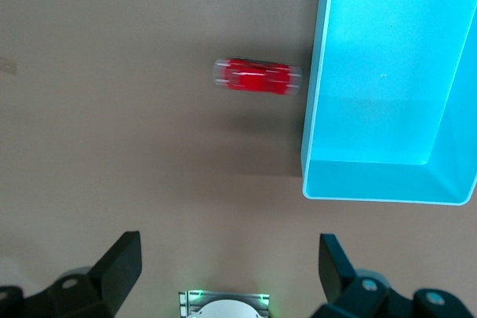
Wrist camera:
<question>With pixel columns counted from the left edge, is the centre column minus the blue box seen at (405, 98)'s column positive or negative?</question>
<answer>negative</answer>
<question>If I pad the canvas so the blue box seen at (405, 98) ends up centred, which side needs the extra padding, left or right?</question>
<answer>right</answer>
